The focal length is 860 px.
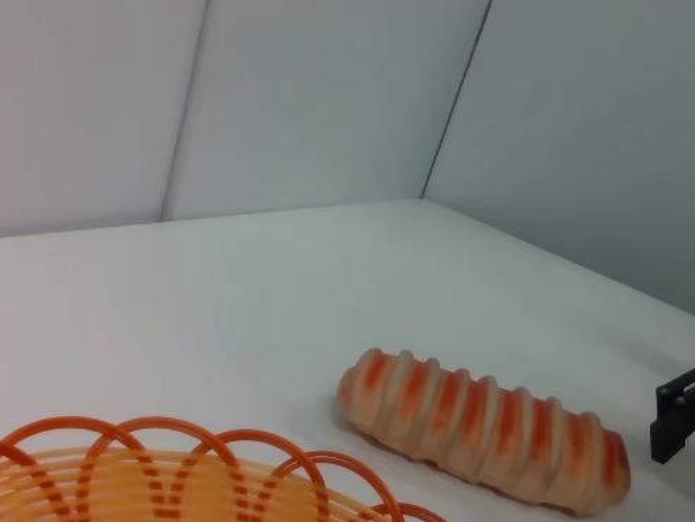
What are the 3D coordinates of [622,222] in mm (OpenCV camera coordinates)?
(295, -42, 921)

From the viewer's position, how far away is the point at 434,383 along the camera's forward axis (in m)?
0.412

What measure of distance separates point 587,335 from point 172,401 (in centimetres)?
39.2

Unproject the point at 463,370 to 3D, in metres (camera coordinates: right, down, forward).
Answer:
(0.059, 0.056, 0.437)

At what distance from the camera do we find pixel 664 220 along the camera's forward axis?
90.8cm

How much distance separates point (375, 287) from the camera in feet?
2.136

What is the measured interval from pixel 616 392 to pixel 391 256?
0.747 ft

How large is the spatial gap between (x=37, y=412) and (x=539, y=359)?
357 millimetres

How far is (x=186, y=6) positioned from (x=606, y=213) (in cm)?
53.0

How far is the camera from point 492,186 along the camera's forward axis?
964 mm

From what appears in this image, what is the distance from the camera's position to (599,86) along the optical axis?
90.2 cm

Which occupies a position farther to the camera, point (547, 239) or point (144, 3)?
point (547, 239)

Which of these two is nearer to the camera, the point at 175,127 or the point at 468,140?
the point at 175,127

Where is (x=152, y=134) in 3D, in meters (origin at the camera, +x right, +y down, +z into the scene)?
(-0.136, -0.089, 0.607)

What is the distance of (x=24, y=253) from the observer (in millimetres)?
520

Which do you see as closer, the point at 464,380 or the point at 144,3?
the point at 464,380

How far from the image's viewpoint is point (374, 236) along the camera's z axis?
77.7 centimetres

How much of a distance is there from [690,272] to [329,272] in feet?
1.506

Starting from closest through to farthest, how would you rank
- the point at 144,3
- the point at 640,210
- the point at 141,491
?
the point at 141,491 → the point at 144,3 → the point at 640,210

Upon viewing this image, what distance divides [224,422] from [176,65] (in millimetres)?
291

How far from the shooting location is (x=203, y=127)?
0.645 metres

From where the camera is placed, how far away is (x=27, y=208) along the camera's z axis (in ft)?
1.790

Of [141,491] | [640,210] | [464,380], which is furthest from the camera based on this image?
[640,210]
